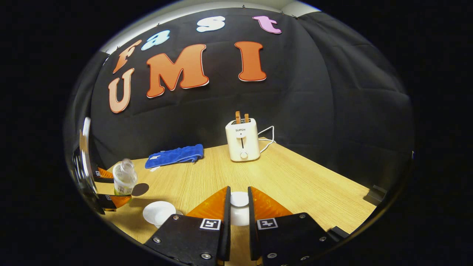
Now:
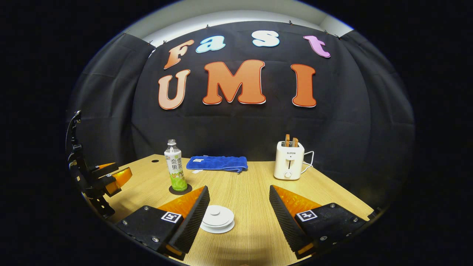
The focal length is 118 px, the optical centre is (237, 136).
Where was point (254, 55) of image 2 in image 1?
[196, 41]
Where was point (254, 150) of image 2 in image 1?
[210, 135]
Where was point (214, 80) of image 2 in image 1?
[155, 72]
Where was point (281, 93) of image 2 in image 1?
[225, 72]
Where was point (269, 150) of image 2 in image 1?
[224, 133]
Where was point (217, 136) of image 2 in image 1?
[167, 129]
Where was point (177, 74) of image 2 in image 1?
[123, 75]
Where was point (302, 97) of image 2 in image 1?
[250, 72]
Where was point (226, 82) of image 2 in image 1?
[167, 71]
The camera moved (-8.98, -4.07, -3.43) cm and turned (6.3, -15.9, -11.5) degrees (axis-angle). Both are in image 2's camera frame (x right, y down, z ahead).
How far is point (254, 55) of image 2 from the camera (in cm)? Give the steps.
Match in image 1: (196, 41)
Lens distortion: too large to triangulate
Estimated depth ≈ 58.5 cm
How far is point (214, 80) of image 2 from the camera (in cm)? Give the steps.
Match in image 1: (155, 72)
Lens distortion: too large to triangulate
Estimated depth ≈ 65.2 cm
